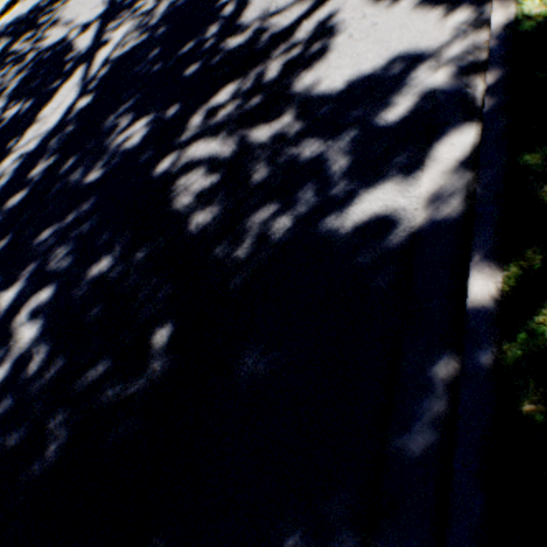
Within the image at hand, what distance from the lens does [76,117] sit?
601 cm

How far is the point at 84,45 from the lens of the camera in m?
7.16

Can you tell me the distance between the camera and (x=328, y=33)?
14.9 feet

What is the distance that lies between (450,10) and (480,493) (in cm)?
351

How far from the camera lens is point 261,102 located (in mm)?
4453

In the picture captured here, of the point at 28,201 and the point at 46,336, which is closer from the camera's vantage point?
the point at 46,336

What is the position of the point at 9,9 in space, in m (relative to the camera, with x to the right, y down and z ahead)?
(-4.78, -4.88, 10.07)

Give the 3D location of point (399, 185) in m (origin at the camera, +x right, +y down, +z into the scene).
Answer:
(0.80, -0.55, 3.22)

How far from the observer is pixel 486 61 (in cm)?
343

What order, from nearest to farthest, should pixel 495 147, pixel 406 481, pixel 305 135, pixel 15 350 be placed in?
pixel 406 481, pixel 495 147, pixel 305 135, pixel 15 350

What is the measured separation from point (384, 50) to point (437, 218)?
1804 mm

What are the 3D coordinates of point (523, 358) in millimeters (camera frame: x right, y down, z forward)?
(1089, 365, 2197)

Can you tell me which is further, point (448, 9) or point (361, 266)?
point (448, 9)

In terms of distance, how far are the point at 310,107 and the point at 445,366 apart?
2435 millimetres

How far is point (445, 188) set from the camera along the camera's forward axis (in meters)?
3.03

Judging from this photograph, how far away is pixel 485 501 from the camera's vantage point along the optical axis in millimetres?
1994

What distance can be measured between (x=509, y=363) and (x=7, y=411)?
333 centimetres

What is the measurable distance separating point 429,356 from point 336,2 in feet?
12.1

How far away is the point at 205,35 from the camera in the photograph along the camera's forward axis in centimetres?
566

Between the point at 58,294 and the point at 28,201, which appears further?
the point at 28,201

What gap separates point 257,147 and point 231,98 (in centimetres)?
86

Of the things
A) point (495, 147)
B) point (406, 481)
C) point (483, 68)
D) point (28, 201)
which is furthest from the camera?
point (28, 201)

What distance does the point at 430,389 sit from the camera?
8.05 feet
